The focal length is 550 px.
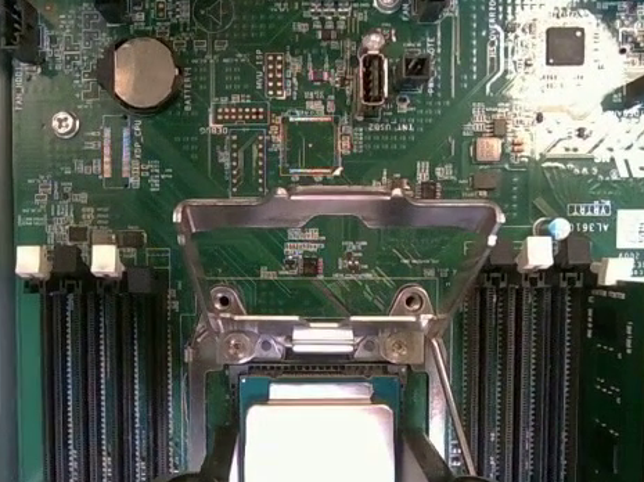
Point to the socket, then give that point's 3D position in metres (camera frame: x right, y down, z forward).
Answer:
(227, 418), at (-0.028, 0.053, 0.157)

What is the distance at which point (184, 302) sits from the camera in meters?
0.159

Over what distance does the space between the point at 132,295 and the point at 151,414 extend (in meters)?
0.036

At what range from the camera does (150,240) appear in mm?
159

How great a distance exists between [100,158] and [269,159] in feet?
0.165

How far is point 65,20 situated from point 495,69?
128mm

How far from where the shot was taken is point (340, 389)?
154 millimetres

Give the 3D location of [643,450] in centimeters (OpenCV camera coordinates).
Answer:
(7.7, 5.1, 13.4)

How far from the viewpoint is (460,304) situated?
0.162 m

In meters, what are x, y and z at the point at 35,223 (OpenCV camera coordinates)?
(-0.086, -0.005, 0.157)

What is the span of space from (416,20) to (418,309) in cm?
8.5

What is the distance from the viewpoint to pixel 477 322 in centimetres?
16.1

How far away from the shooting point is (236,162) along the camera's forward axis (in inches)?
6.34

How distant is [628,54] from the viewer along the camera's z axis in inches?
6.63

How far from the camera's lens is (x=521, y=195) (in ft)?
0.544
